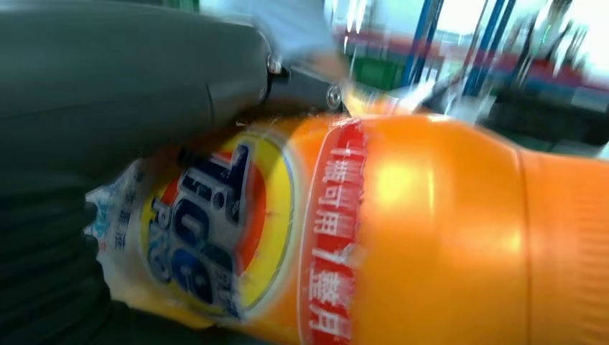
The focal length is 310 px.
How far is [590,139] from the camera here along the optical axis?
0.658m

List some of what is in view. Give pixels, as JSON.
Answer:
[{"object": "bottle", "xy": [401, 231]}]
